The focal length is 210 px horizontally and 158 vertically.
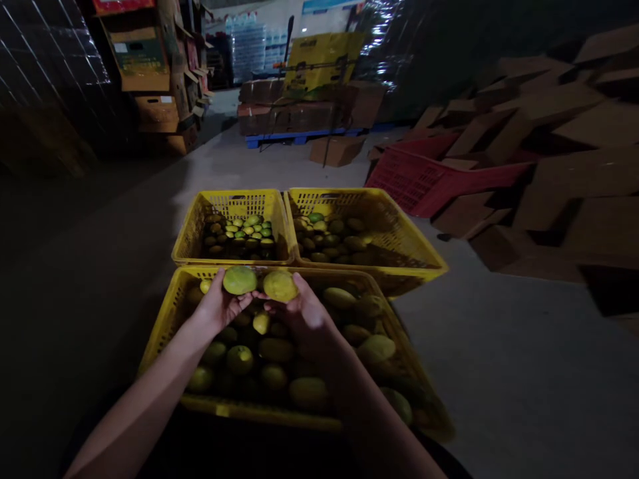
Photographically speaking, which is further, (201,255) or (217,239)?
(217,239)

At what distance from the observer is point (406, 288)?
0.785 m

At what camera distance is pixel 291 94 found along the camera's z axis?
1960mm

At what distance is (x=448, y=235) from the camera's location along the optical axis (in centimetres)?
135.8

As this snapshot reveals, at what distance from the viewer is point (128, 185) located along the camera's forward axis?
1123 mm

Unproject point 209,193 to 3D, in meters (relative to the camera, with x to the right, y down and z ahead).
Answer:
(-0.430, -0.258, 0.794)

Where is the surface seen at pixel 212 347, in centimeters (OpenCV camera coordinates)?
(-22.8, 33.6, 44.5)

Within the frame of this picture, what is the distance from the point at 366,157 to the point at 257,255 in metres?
1.512

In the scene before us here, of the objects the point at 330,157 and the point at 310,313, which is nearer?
the point at 310,313

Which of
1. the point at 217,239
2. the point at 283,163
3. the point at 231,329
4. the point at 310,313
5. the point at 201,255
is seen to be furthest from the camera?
the point at 283,163

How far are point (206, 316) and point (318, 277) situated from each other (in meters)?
0.375

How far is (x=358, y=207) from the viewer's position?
42.84 inches

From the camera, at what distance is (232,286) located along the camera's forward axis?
0.316m

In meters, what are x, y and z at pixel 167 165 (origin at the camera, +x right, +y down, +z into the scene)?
(-1.168, -0.831, 1.409)

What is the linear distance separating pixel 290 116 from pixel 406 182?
1.191m

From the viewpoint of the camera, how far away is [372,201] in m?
1.011

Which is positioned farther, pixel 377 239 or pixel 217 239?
pixel 377 239

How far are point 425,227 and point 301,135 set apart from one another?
4.426 ft

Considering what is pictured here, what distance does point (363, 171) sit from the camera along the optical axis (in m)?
1.781

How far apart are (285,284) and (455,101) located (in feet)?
8.580

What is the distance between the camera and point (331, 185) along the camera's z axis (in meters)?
1.519

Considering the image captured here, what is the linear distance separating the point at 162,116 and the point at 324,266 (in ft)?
6.058

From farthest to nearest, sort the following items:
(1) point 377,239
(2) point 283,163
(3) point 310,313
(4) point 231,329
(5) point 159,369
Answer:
1. (2) point 283,163
2. (1) point 377,239
3. (4) point 231,329
4. (3) point 310,313
5. (5) point 159,369
